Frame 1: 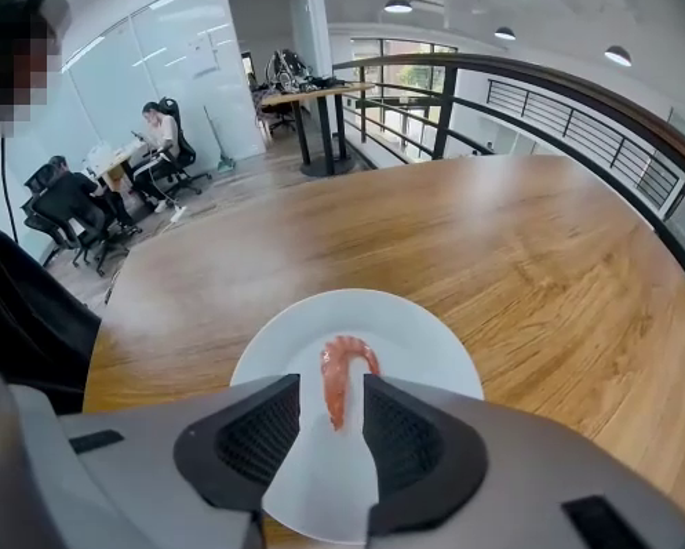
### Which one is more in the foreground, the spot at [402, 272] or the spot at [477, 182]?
The spot at [402, 272]

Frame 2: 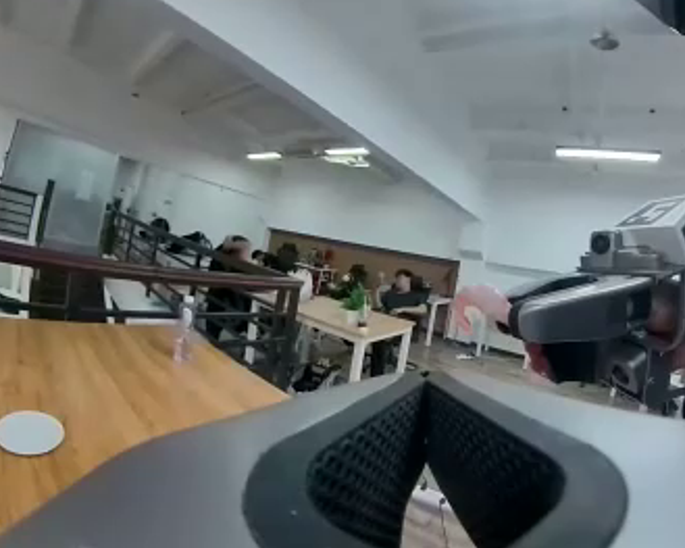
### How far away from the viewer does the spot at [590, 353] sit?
17.4 centimeters

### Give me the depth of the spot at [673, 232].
14.0 centimeters

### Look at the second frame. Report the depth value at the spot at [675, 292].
13.8 centimeters

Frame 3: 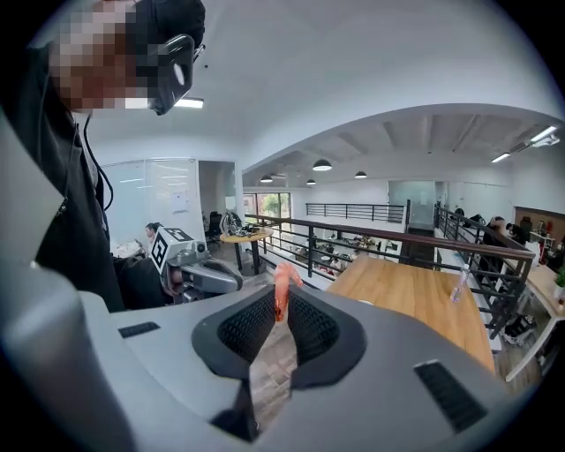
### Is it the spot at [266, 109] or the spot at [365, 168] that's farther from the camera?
The spot at [365, 168]

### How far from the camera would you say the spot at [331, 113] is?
106.5 centimeters

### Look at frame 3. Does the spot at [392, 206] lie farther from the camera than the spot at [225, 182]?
Yes

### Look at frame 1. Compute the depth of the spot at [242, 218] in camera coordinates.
23.6 centimeters

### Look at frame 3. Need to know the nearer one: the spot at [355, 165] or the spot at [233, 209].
The spot at [233, 209]

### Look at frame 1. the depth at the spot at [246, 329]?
14.6 centimeters

